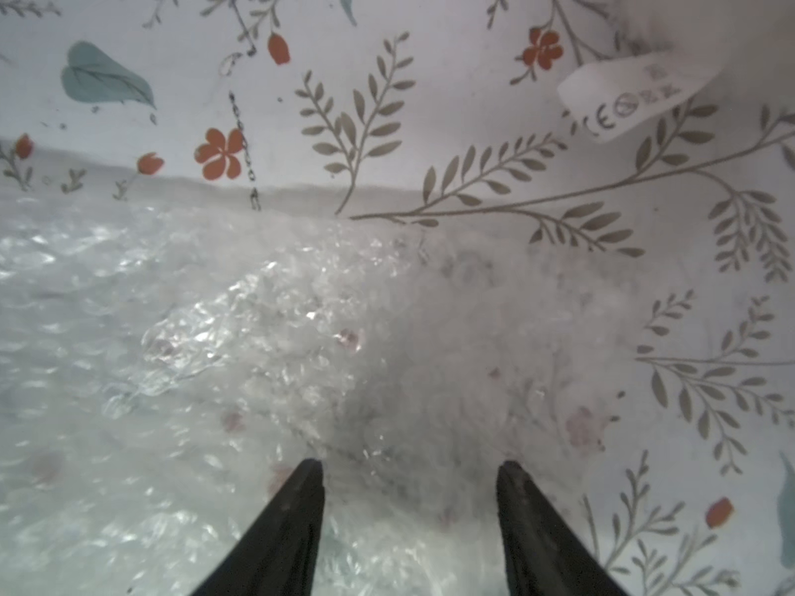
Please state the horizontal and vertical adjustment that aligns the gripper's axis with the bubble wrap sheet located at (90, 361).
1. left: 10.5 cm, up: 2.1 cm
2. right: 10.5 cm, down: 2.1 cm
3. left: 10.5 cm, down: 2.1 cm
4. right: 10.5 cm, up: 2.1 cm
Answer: 1. left: 10.5 cm, up: 2.1 cm
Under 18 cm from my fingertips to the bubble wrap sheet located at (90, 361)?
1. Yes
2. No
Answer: 1. Yes
